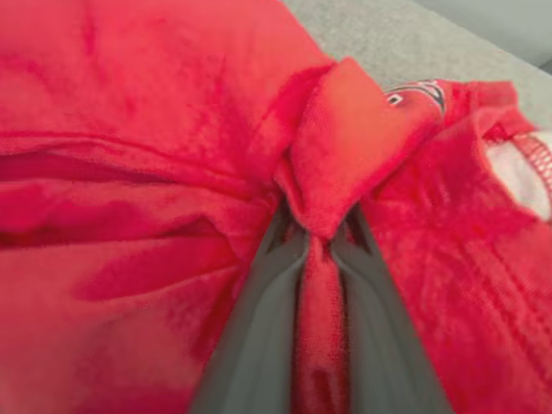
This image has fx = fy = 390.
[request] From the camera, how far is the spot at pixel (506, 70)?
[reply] 14.4 cm
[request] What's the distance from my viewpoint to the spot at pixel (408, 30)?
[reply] 13.5 cm
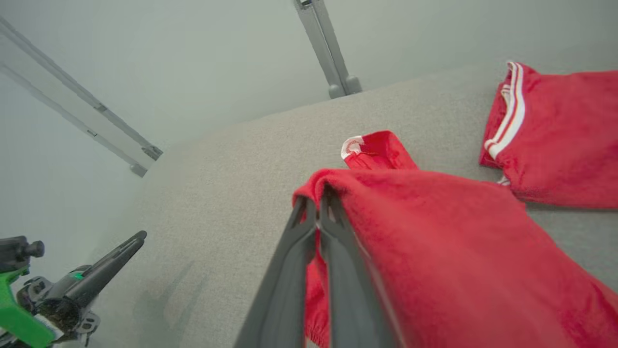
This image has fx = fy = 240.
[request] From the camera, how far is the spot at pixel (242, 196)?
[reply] 38.1 cm
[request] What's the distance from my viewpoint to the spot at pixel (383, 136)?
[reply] 26.9 cm
